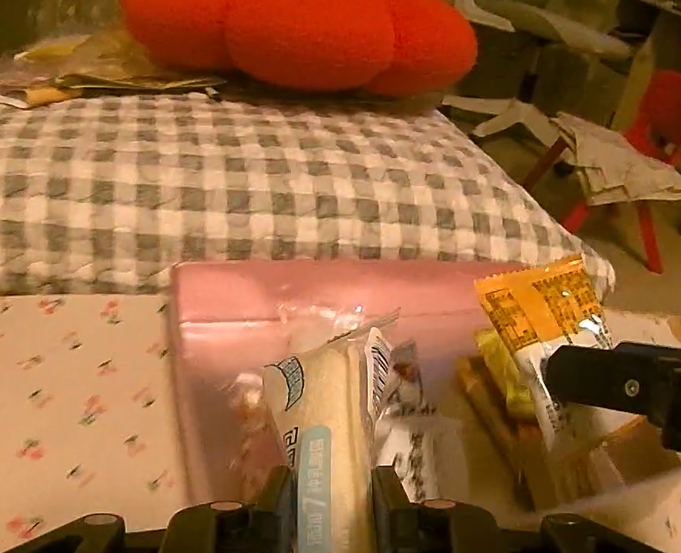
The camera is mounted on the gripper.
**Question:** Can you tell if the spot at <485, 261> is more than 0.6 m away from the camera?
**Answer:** No

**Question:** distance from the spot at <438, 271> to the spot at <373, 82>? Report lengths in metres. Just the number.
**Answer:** 0.21

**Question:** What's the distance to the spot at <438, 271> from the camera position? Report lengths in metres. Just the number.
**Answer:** 0.40

